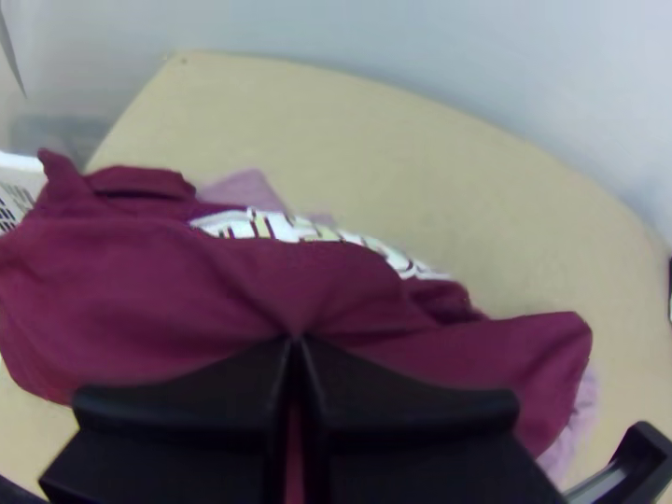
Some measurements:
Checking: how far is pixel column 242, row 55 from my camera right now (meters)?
~0.349 m
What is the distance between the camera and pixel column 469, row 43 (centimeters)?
~31.6 cm
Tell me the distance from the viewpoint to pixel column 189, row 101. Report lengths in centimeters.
~29.4 cm
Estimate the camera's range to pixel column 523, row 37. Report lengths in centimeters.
~28.7 cm
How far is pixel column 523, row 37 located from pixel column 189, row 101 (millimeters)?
~413 mm
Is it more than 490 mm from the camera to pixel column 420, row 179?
No
